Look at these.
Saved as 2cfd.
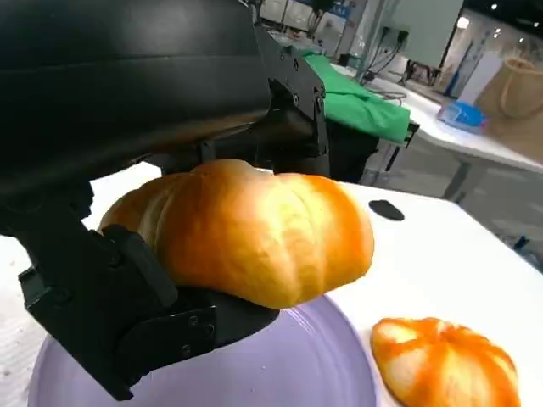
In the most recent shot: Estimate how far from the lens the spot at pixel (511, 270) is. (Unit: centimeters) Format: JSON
{"estimate_cm": 46.6}
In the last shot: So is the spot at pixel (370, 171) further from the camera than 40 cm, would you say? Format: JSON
{"estimate": true}
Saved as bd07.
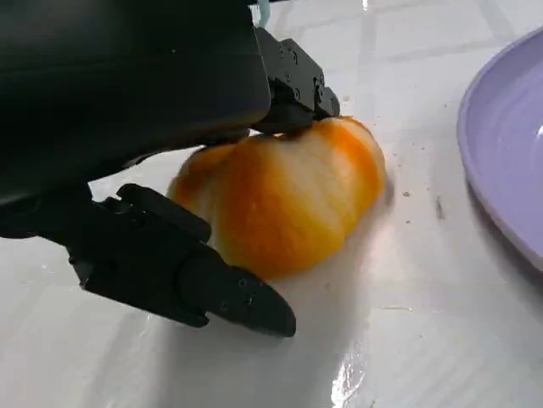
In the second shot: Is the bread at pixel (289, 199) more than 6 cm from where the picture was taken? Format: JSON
{"estimate": true}
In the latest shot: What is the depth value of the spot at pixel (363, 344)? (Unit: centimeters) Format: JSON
{"estimate_cm": 12.4}
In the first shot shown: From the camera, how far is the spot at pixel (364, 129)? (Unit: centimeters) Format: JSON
{"estimate_cm": 75.9}
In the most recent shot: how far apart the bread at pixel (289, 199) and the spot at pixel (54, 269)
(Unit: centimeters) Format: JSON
{"estimate_cm": 16.6}
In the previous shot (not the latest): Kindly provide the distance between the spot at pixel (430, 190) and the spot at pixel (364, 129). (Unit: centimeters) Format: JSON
{"estimate_cm": 230.1}
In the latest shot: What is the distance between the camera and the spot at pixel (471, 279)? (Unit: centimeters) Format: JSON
{"estimate_cm": 12.7}
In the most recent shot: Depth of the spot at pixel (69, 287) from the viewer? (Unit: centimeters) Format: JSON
{"estimate_cm": 19.2}
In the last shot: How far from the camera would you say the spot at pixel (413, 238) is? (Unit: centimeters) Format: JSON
{"estimate_cm": 14.6}
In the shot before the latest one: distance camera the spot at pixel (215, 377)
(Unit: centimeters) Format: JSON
{"estimate_cm": 21.6}
